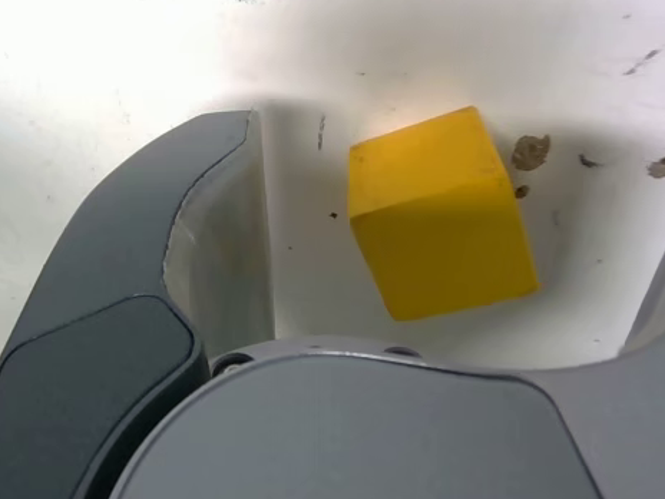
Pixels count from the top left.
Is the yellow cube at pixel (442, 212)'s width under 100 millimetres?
yes
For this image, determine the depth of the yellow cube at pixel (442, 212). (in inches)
Roughly 5.6 inches from the viewpoint.
